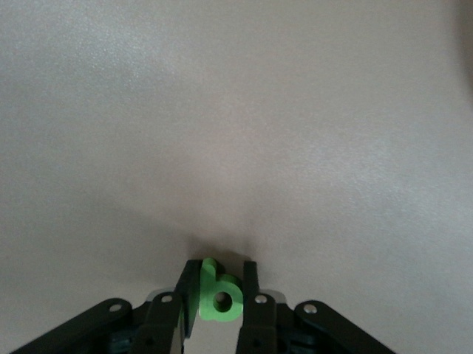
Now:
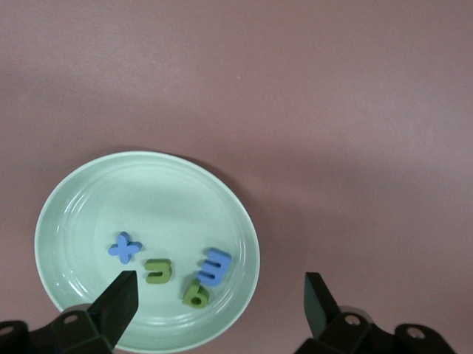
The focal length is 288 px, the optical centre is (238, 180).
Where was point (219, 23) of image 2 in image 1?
out of view
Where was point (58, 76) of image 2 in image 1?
out of view
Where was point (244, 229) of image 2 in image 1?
out of view
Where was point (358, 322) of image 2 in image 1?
on the gripper
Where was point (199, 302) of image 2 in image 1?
out of view
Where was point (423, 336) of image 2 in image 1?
on the gripper
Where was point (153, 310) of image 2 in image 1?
out of view
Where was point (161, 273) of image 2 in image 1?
out of view
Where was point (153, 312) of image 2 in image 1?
out of view
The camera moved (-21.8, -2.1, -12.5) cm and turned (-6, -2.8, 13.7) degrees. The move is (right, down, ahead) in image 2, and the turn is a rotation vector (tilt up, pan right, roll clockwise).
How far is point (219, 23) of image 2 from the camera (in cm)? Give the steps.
In image 1: out of view, so can't triangulate
Depth ~ 23.5 cm
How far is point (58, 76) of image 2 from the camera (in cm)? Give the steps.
In image 1: out of view, so can't triangulate
Depth ~ 24.1 cm
